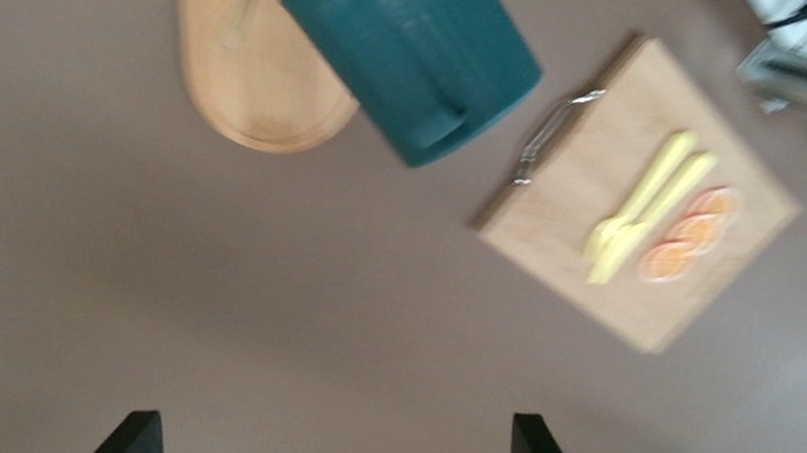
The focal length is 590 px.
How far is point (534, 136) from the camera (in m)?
0.562
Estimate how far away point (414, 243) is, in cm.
58.1
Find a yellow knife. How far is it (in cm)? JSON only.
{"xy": [699, 163], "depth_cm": 60.3}
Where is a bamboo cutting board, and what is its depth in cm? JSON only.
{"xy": [540, 229], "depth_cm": 59.4}
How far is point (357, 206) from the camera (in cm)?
54.5
